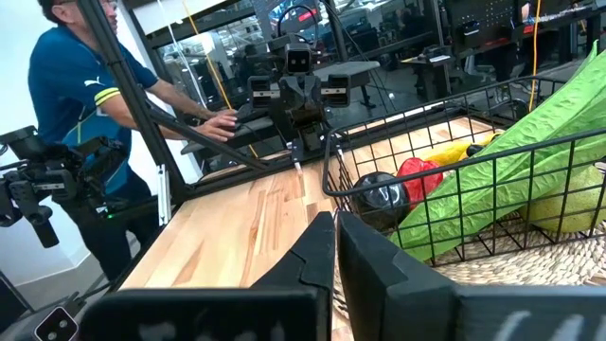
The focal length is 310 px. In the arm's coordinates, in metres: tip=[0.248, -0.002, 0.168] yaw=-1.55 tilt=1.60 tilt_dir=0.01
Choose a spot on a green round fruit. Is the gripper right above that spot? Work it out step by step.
Green round fruit: pixel (581, 200)
Where the gripper would land: below the picture
Error right in the picture ≈ 0.204 m
Error up in the picture ≈ 0.148 m
Picture right, in the arm's axes = (cos(yaw), sin(yaw)) = (cos(-1.55), sin(-1.55)) = (0.021, -1.000)
Picture up, in the arm's axes = (-sin(yaw), cos(yaw)) = (1.000, 0.021)
Move = error right × picture right + error up × picture up = 0.204 × (0.021, -1.000) + 0.148 × (1.000, 0.021) = (0.152, -0.201) m
Goal = tip + move = (0.248, -0.002) + (0.152, -0.201) = (0.400, -0.203) m
Distance to move = √(0.152² + (-0.201)²) = 0.252 m
Lined up (within 0.02 m)? 0.252 ≥ 0.02, so no
